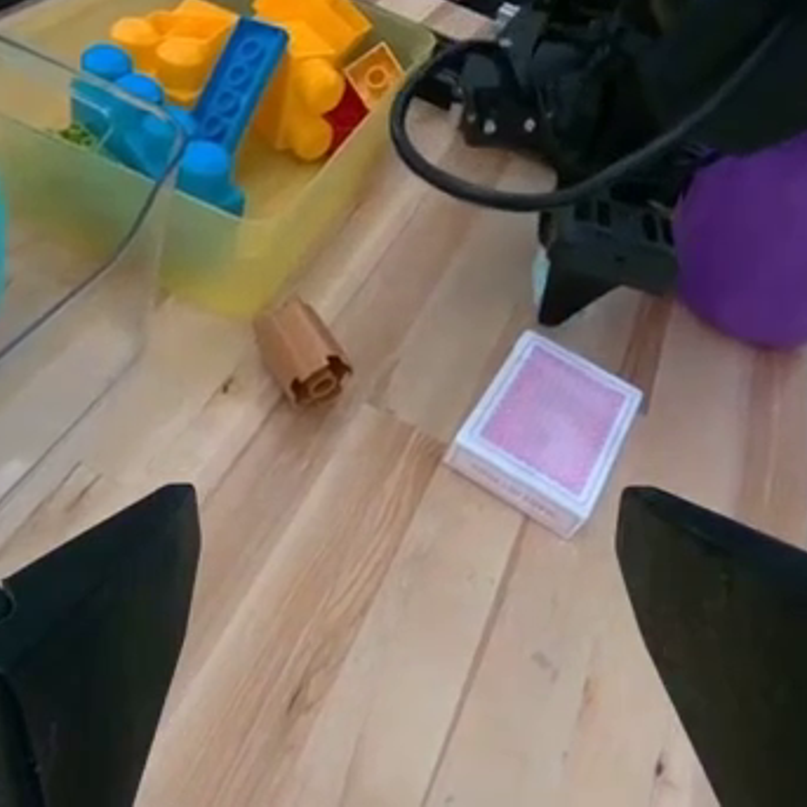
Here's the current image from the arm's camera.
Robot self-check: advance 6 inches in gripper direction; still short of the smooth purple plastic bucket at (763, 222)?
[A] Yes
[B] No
[A] Yes
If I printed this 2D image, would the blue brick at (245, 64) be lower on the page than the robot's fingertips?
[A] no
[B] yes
[A] no
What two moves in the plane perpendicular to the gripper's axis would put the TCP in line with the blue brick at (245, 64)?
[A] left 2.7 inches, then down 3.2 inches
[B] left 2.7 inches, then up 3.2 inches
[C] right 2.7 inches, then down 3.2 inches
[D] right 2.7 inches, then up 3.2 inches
[B] left 2.7 inches, then up 3.2 inches
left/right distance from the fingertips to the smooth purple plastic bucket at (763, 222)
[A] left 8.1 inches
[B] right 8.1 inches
[B] right 8.1 inches
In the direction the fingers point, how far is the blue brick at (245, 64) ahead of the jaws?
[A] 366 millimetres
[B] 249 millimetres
[A] 366 millimetres
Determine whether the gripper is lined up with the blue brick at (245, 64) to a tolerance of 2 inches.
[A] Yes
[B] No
[B] No
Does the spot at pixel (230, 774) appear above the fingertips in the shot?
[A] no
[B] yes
[A] no
